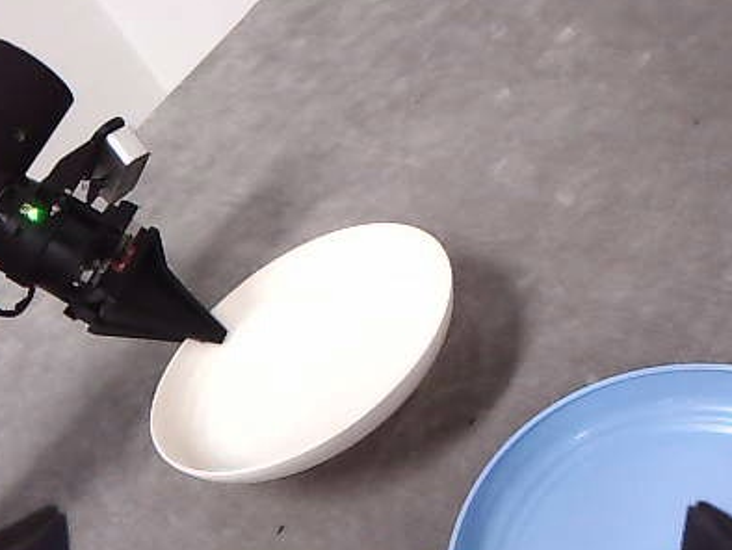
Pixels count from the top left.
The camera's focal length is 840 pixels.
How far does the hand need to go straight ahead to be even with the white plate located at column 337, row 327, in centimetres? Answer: 37.5
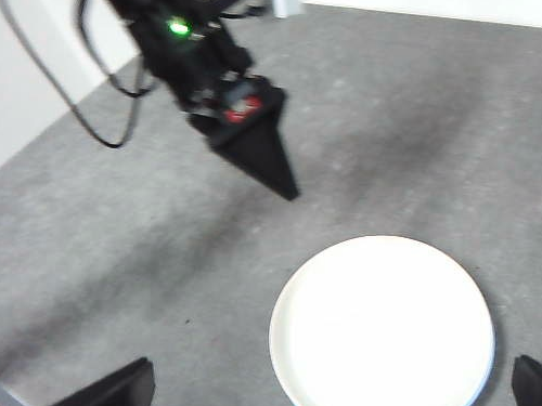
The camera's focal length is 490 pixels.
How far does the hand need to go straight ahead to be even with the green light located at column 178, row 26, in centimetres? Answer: 26.2
